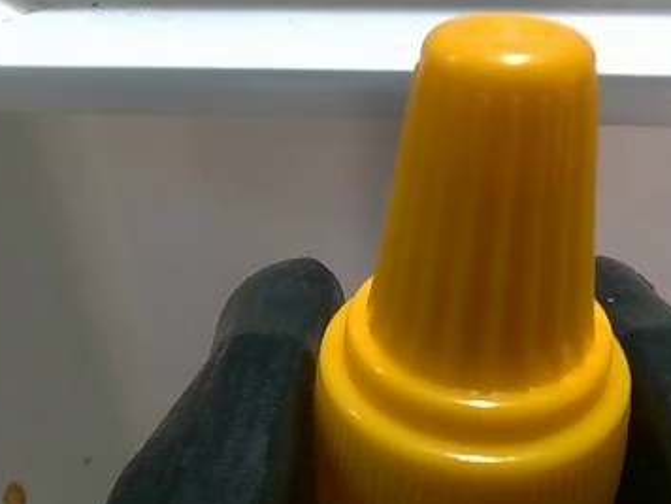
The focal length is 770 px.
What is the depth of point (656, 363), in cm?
7.0
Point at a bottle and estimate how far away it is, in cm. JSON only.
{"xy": [474, 374], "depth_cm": 6.1}
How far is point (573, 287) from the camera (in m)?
0.061
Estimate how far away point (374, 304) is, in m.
0.065
